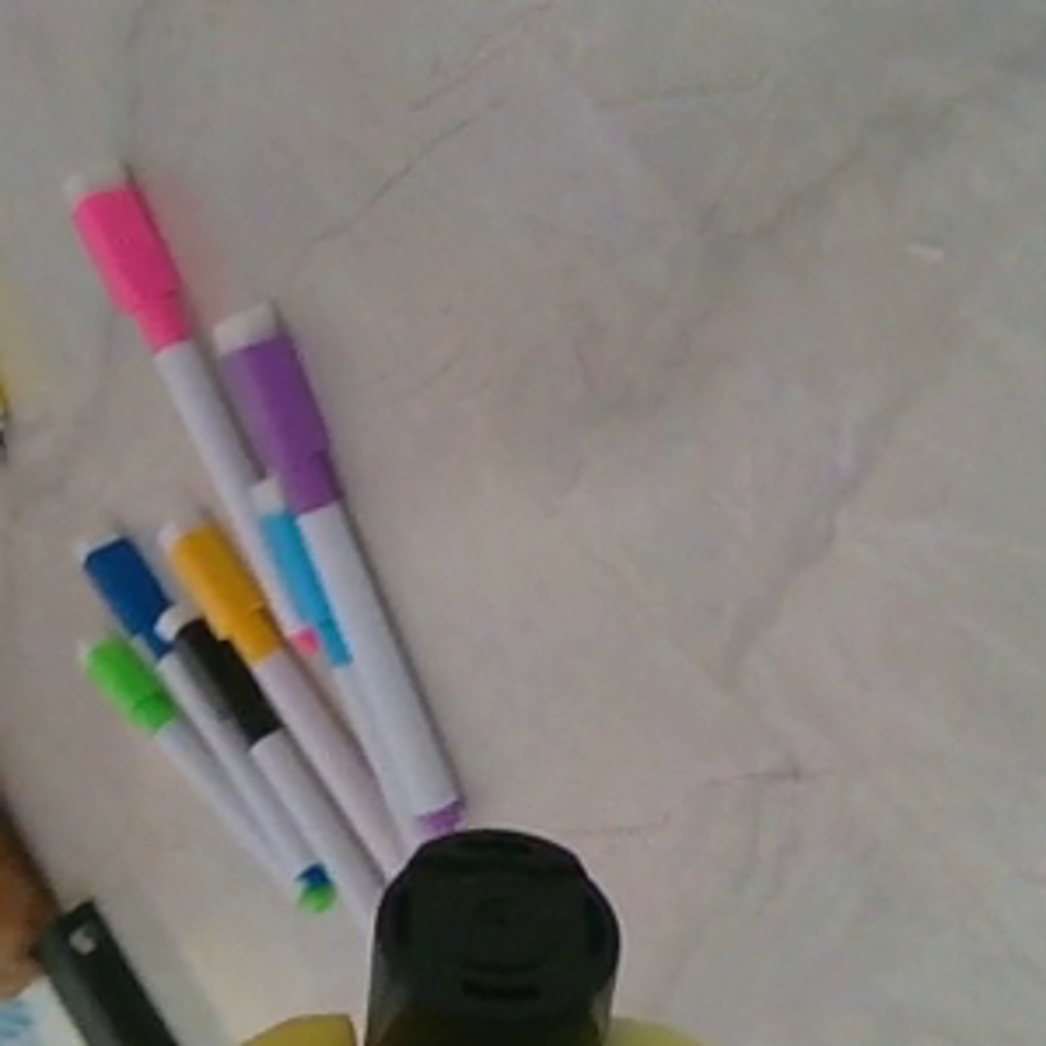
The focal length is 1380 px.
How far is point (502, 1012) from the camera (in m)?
0.075
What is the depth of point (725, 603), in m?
0.207
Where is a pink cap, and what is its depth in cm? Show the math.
Location: (113, 225)
Endpoints: (99, 193), (174, 343)
Size in the image = sqrt((174 - 99)^2 + (343 - 193)^2) = 168 px
True size ≈ 3.4 cm
Depth = focal length * true size / size in the image = 1380 * 3.4 / 168 = 27.9 cm
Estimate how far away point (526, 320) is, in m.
0.215
